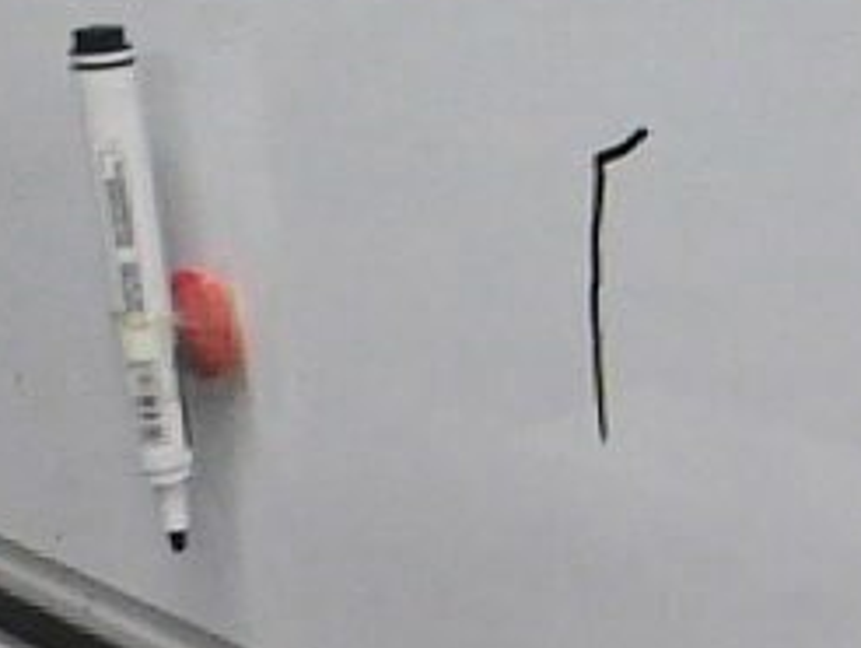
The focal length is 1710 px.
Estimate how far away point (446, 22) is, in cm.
36.0
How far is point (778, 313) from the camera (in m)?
0.331
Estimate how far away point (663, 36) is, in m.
0.327
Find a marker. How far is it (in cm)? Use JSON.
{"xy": [145, 320], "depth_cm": 43.6}
